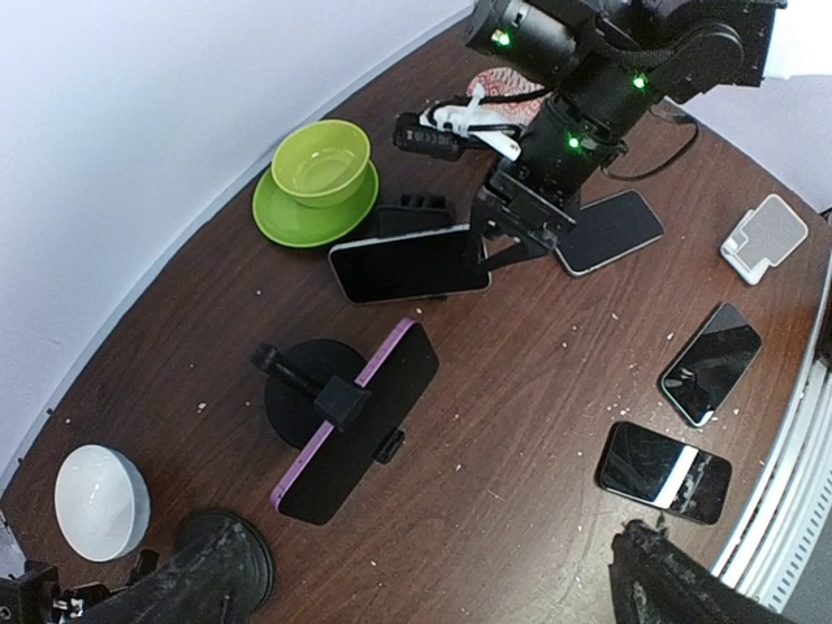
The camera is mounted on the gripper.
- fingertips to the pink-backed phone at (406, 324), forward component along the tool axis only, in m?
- Something like 0.180 metres.
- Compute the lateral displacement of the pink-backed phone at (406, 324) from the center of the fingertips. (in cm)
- 1.6 centimetres left, approximately.
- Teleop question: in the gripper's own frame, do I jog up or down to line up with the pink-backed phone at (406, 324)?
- Go down.
